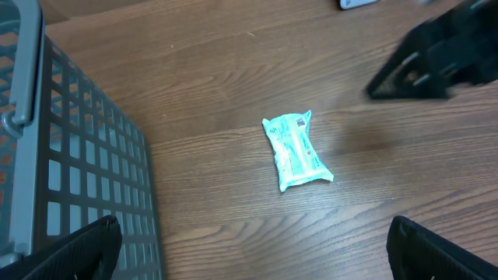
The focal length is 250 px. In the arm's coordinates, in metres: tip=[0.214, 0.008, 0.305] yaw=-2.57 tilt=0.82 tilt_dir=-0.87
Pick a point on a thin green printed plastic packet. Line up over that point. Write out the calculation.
Thin green printed plastic packet: pixel (301, 167)
Spot straight below the gripper: (277, 233)
Error right in the picture ~ 0.042 m
Error up in the picture ~ 0.094 m
Picture right, in the arm's axes = (cos(yaw), sin(yaw)) = (cos(-2.57), sin(-2.57)) = (-0.841, -0.541)
Picture up, in the arm's axes = (-sin(yaw), cos(yaw)) = (0.541, -0.841)
Move = error right * picture right + error up * picture up = 0.042 * (-0.841, -0.541) + 0.094 * (0.541, -0.841) = (0.016, -0.102) m
New position = tip + move = (0.214, 0.008) + (0.016, -0.102) = (0.230, -0.094) m
Length of the move = sqrt(0.016**2 + (-0.102)**2) = 0.103 m
Lined up before moving (within 0.02 m)? 0.103 >= 0.02, so no
